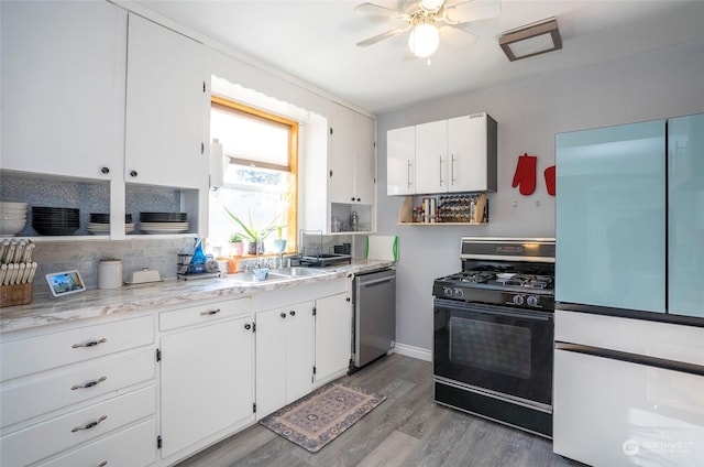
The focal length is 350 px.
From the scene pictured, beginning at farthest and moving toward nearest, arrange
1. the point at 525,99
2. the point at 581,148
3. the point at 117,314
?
1. the point at 525,99
2. the point at 581,148
3. the point at 117,314

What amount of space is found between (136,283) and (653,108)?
377cm

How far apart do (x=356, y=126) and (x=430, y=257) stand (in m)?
1.59

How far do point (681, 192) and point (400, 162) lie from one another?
6.93 feet

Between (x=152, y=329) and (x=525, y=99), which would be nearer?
(x=152, y=329)

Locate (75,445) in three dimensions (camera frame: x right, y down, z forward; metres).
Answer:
(-1.23, 0.94, 1.53)

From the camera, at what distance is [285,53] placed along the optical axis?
2529 millimetres

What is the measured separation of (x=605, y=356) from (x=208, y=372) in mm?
2234

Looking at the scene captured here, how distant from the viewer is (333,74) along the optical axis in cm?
288

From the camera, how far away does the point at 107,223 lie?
1.96m

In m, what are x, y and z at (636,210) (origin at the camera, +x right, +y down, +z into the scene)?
(1.50, -0.12, 1.82)

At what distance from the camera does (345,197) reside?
3.57 m

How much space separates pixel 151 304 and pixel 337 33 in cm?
197

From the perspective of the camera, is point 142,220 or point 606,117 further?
point 606,117

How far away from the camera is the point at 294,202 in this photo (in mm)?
3486

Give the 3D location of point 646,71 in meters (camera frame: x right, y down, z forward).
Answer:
(2.17, -1.19, 2.54)

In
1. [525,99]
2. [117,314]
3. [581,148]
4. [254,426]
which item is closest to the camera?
[117,314]

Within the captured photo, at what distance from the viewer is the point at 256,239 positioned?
9.96 ft

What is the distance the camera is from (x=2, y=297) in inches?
60.4

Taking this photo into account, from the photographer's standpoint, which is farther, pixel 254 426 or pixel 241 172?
pixel 241 172

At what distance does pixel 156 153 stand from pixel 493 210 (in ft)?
8.90

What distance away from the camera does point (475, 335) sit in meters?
2.42

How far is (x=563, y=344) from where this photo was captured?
2029mm
